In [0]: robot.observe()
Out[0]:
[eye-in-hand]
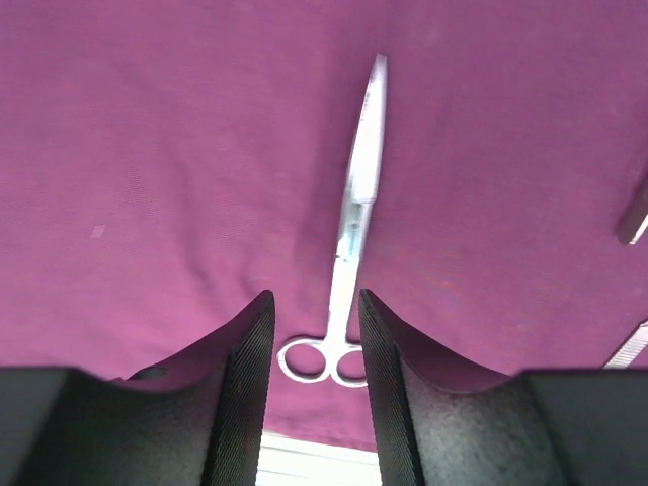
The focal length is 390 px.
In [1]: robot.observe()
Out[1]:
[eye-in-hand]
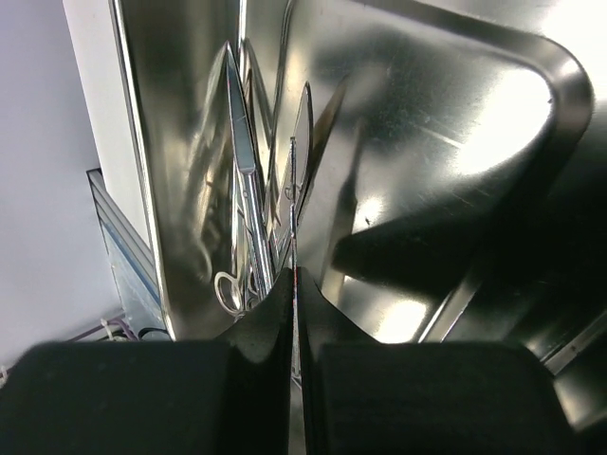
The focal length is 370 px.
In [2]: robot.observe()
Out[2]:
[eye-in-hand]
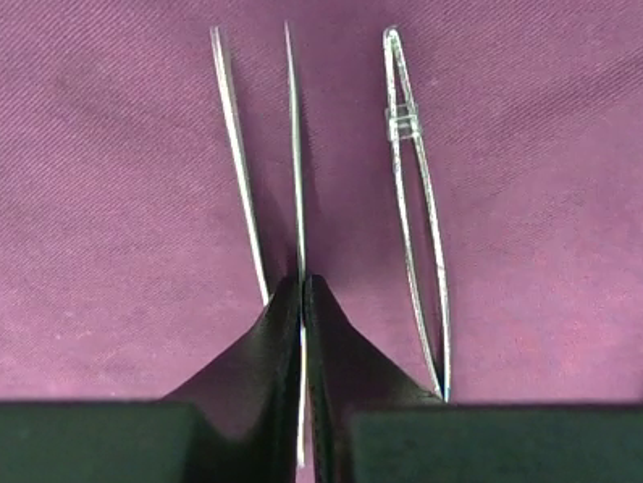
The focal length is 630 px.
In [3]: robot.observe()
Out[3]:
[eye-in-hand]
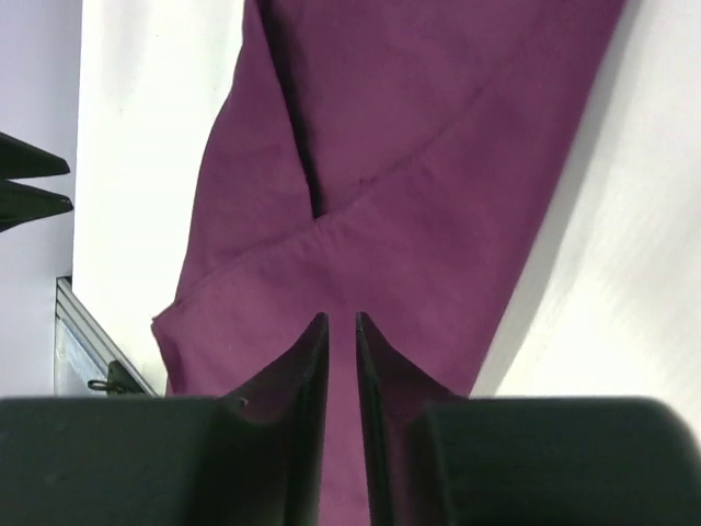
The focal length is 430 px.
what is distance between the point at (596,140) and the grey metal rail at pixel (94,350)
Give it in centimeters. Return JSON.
{"result_cm": 70.7}
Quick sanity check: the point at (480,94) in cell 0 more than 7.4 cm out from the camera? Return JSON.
{"result": true}
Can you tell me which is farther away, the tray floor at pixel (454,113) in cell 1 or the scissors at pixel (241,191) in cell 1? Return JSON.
{"result": "scissors"}
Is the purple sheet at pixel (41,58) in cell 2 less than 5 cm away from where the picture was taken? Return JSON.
{"result": false}
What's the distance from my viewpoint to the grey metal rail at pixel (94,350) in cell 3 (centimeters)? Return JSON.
{"result_cm": 64.9}
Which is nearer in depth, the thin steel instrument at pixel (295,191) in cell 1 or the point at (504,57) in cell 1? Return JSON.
{"result": "point at (504,57) in cell 1"}
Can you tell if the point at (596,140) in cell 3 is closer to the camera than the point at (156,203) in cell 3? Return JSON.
{"result": true}
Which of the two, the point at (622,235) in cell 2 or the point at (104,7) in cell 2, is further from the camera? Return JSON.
{"result": "point at (622,235) in cell 2"}
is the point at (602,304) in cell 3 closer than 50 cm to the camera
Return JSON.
{"result": true}
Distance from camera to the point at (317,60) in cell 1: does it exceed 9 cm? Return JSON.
{"result": true}
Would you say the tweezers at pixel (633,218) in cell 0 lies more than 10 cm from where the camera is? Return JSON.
{"result": true}
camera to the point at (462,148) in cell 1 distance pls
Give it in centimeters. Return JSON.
{"result_cm": 9.1}
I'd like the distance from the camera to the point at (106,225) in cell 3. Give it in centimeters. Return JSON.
{"result_cm": 55.9}
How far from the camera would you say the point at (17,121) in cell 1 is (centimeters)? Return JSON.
{"result_cm": 37.5}
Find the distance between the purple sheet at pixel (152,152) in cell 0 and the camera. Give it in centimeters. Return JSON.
{"result_cm": 14.5}
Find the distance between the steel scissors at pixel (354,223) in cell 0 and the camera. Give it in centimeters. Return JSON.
{"result_cm": 15.4}
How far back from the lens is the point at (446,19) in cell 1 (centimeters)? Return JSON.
{"result_cm": 8.3}
